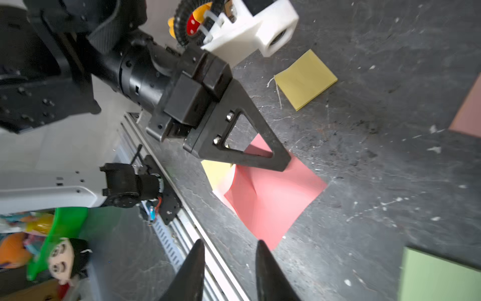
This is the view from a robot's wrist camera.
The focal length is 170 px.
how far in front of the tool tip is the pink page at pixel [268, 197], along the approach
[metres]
0.060 metres or so.
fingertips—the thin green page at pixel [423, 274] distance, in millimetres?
Estimated at 270 millimetres.
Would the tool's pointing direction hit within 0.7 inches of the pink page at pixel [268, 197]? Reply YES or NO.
NO.
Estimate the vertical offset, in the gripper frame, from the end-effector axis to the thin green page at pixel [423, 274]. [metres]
It's 0.127 metres down in the gripper's frame.
